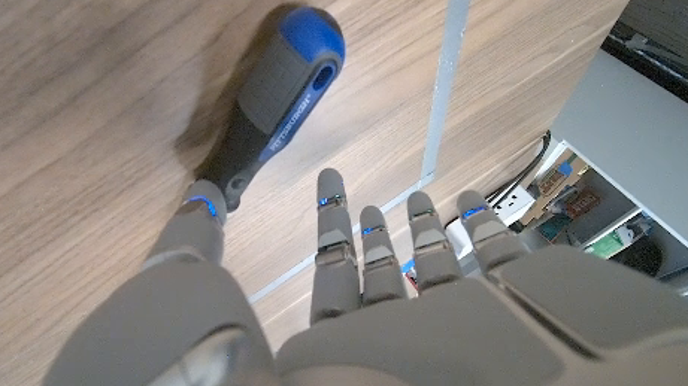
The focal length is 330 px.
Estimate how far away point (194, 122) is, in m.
0.172
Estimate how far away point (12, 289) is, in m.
0.191
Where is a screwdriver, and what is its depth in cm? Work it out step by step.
Position in the image: (296, 69)
Edge pixels: (240, 89), (301, 125)
Apparent size = √((301 − 240)² + (125 − 89)²) = 71 px
True size ≈ 3.3 cm
Depth = focal length × true size ÷ apparent size = 330 × 3.3 ÷ 71 = 15.3 cm
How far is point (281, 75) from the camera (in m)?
0.146
